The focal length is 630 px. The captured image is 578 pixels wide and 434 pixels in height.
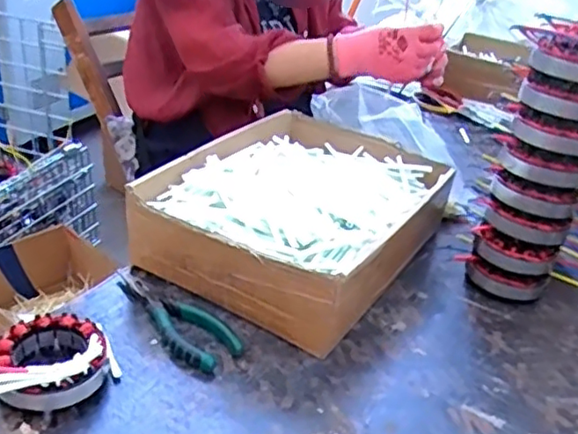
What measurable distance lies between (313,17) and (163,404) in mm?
845

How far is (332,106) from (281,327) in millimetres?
374

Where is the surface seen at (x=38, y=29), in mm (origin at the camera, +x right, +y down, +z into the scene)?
(-496, -370, 1242)

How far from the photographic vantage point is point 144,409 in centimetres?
48.7

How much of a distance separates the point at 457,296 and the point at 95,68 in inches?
32.67

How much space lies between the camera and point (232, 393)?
0.51m

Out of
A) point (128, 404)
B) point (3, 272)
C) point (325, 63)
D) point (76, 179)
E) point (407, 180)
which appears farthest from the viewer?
point (76, 179)

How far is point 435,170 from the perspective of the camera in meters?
0.75

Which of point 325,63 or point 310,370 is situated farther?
point 325,63

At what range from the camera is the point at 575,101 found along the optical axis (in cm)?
57.7

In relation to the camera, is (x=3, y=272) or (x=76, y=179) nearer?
(x=3, y=272)

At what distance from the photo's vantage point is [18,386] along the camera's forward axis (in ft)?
1.47

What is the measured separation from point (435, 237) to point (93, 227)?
0.93 metres

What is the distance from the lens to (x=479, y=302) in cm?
66.6

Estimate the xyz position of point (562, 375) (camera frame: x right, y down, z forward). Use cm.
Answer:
(25.4, 14.7, 58.4)

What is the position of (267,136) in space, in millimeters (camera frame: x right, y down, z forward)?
(-28, -100, 787)

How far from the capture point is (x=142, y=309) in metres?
0.58

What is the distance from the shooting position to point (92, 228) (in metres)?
1.45

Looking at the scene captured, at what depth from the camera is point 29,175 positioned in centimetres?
124.0

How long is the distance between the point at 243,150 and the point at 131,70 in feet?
1.68

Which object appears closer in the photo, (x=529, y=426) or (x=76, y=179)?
(x=529, y=426)

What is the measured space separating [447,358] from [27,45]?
3.539 feet

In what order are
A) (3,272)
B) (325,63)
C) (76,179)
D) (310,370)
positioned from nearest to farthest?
1. (310,370)
2. (325,63)
3. (3,272)
4. (76,179)
